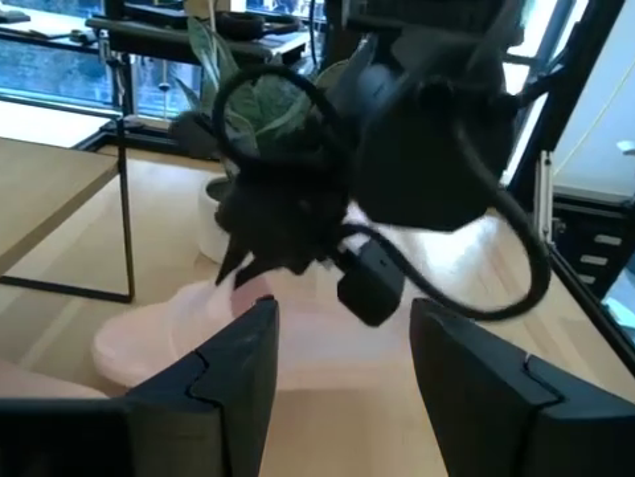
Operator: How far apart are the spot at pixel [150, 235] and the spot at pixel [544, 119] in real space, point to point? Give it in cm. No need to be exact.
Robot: 61 centimetres
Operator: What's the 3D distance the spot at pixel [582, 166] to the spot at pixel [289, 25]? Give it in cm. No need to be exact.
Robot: 216 centimetres
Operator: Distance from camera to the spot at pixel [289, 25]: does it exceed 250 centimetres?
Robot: Nope
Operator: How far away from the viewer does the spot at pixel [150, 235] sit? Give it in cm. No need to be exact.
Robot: 51 centimetres
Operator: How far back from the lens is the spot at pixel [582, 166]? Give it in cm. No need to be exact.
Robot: 254 centimetres
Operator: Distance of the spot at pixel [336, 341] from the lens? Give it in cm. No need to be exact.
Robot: 41 centimetres
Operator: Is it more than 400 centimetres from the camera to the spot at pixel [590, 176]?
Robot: Nope
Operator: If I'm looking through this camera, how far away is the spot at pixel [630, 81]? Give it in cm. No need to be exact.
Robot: 228 centimetres
